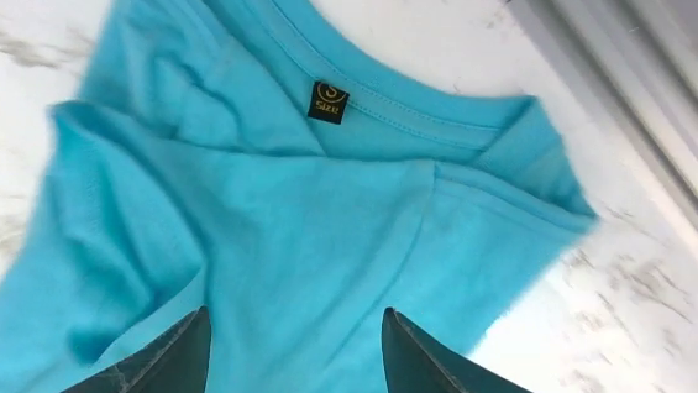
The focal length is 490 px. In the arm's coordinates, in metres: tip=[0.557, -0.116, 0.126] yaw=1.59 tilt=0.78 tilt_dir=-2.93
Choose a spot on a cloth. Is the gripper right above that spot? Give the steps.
Cloth: pixel (194, 189)
Going straight down, the gripper lands at: (325, 285)
Error right in the picture: about -0.061 m
Error up in the picture: about 0.043 m
Picture right, in the arm's axes = (cos(yaw), sin(yaw)) = (cos(1.59), sin(1.59)) = (-0.019, 1.000)
Picture up, in the arm's axes = (-sin(yaw), cos(yaw)) = (-1.000, -0.019)
Move = error right * picture right + error up * picture up = -0.061 * (-0.019, 1.000) + 0.043 * (-1.000, -0.019) = (-0.042, -0.062) m
Goal = tip + move = (0.557, -0.116) + (-0.042, -0.062) = (0.515, -0.178) m
Distance to move = sqrt((-0.042)^2 + (-0.062)^2) = 0.075 m
Lined up (within 0.02 m)? 0.075 >= 0.02, so no
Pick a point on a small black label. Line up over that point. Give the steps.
Small black label: pixel (329, 100)
Going straight down, the gripper lands at: (325, 285)
Error right in the picture: about 0.002 m
Error up in the picture: about 0.082 m
Picture right, in the arm's axes = (cos(yaw), sin(yaw)) = (cos(1.59), sin(1.59)) = (-0.019, 1.000)
Picture up, in the arm's axes = (-sin(yaw), cos(yaw)) = (-1.000, -0.019)
Move = error right * picture right + error up * picture up = 0.002 * (-0.019, 1.000) + 0.082 * (-1.000, -0.019) = (-0.082, 0.000) m
Goal = tip + move = (0.557, -0.116) + (-0.082, 0.000) = (0.475, -0.116) m
Distance to move = sqrt((-0.082)^2 + 0.000^2) = 0.082 m
Lined up before the move (within 0.02 m)? 0.082 >= 0.02, so no
